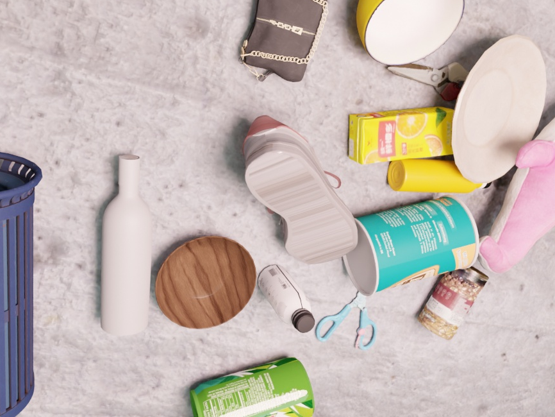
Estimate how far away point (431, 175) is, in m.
0.75
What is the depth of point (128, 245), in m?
0.61
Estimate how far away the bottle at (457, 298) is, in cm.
84.1
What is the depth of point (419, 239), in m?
0.70
